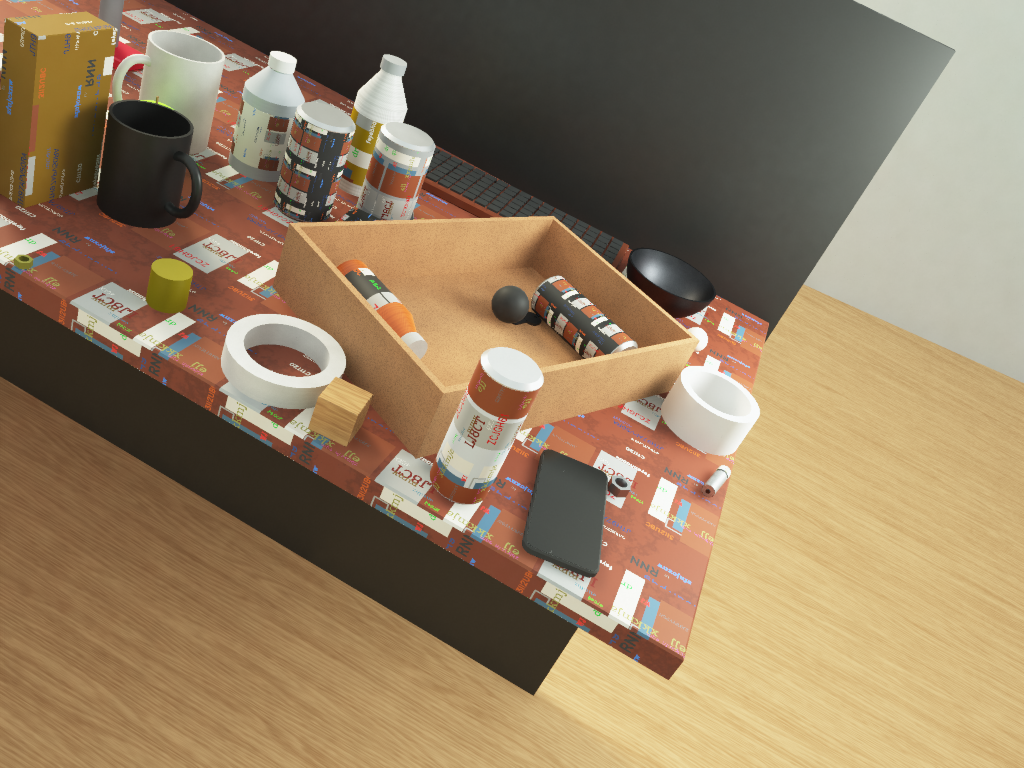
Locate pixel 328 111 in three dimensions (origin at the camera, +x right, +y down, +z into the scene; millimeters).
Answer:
(-204, -303, 990)

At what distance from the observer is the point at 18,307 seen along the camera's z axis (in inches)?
72.56

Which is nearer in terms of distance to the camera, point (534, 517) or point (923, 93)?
point (534, 517)

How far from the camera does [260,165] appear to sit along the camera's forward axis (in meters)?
1.054

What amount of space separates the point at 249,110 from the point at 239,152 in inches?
2.12

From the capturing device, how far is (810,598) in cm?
242.3

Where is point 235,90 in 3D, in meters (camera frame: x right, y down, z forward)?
(-0.388, -0.412, 1.249)

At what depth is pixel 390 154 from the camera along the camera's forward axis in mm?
1010

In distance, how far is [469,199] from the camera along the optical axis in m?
1.219

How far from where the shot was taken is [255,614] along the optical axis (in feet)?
5.653

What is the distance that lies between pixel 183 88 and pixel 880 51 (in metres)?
0.844

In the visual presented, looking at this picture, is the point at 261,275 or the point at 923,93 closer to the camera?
the point at 261,275

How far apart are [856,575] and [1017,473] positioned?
4.734 feet

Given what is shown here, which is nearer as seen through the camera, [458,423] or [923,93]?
[458,423]

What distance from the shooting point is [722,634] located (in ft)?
7.144

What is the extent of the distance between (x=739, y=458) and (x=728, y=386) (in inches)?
75.97

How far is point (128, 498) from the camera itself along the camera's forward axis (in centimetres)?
182.7

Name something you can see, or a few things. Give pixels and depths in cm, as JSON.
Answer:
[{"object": "box", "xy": [53, 104], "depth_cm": 81.0}, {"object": "bottle", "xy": [266, 119], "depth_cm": 102.2}]
